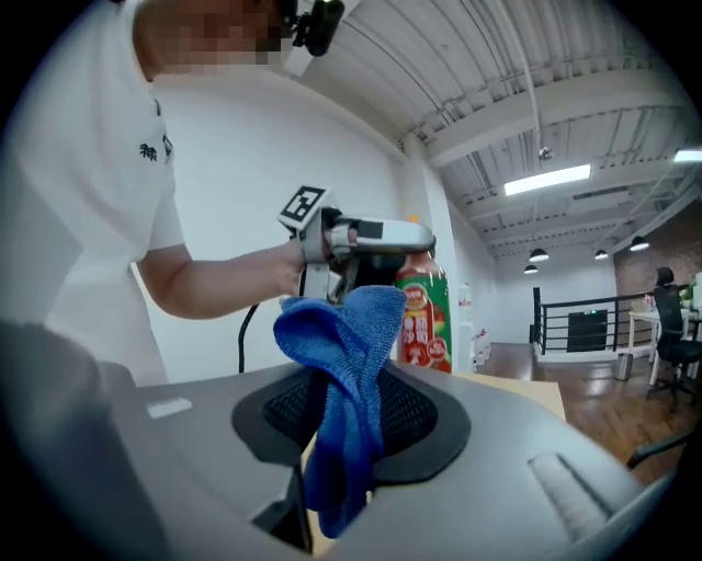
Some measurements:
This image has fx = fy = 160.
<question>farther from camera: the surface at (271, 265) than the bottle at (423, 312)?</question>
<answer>yep</answer>
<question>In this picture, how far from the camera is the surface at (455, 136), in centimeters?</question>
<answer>Its depth is about 124.5 centimeters.</answer>
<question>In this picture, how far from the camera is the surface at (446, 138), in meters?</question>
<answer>Roughly 1.329 meters from the viewpoint.</answer>
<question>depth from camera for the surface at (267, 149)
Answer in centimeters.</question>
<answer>74.0 centimeters from the camera.</answer>
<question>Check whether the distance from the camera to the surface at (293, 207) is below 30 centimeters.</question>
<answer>yep</answer>
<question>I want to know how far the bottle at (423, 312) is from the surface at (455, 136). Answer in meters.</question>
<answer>2.122 meters</answer>
